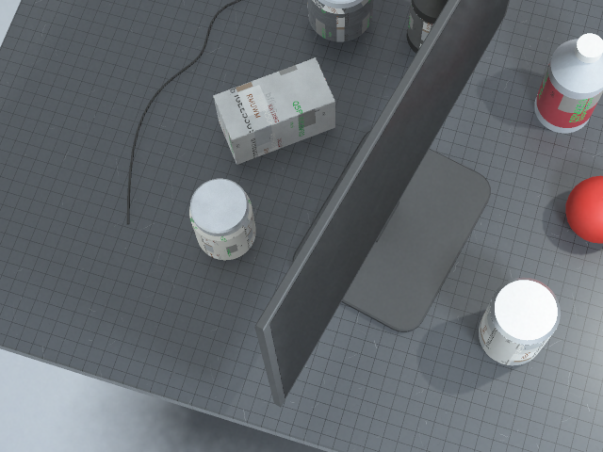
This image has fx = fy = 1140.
Please estimate how far the can located at (518, 321) lies from the bottle located at (573, 84). (Unit: cm) Reply in plain English. Straight line: 28 centimeters.
Checking: how far is the spot at (431, 216) from my camera right now in cm? Reply in plain English. The camera is 135 centimeters from the spot at (431, 216).
what is distance of the jar located at (222, 218) to the camera
(Unit: cm) Reply in plain English. 126 centimeters from the camera.
Which one is deeper in the image, the spot at (367, 246) or the spot at (369, 2)? Reply in plain English. The more distant is the spot at (369, 2).
What's the as-the-crow-flies distance from the spot at (450, 201) to the jar located at (222, 218) in cm? Reply in plain English. approx 28 centimeters
Report the depth value at the bottle located at (573, 84). (Unit: cm) Reply in plain English. Looks like 129 centimeters.
In terms of depth, which comes first from the camera: the can located at (518, 321) or the spot at (517, 12)? Reply in plain English. The nearer one is the can located at (518, 321).
For this image, determine the depth of the spot at (341, 169). (Unit: cm) Reply in plain English. The camera is 139 centimeters from the spot at (341, 169).
